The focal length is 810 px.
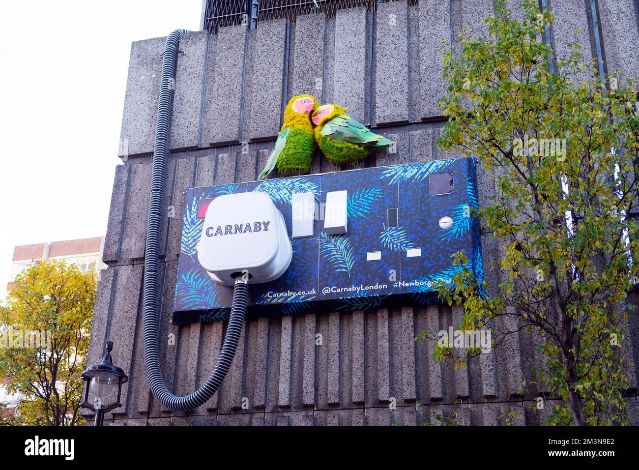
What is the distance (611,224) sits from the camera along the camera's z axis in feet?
25.9

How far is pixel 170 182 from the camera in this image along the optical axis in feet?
38.7

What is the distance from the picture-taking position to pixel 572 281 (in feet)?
24.4

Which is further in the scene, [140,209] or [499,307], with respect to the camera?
[140,209]

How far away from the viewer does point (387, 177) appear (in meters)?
10.5

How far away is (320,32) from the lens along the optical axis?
12234 millimetres

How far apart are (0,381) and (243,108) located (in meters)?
9.66

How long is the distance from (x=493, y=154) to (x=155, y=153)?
18.2 feet

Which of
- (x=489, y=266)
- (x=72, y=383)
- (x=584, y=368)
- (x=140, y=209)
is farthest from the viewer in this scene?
(x=72, y=383)

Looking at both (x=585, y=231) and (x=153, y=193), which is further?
(x=153, y=193)

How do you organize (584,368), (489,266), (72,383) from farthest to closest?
1. (72,383)
2. (489,266)
3. (584,368)

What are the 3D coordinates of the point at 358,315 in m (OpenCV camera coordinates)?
(0.48, 1.00, 10.03)

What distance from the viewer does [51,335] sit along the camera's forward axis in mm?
17078

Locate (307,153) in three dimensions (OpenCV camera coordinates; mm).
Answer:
(-157, -1106, 11062)

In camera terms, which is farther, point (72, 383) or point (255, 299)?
point (72, 383)

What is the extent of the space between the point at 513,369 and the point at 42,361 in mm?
11488

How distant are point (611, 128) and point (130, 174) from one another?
7.10 metres

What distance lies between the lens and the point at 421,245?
989 cm

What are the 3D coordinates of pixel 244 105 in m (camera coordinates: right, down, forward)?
(-1.12, -1.93, 12.14)

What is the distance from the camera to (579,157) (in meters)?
7.93

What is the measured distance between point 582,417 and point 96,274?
15014 millimetres

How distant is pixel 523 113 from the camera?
8.09 meters

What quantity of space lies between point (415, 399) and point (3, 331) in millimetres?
11279
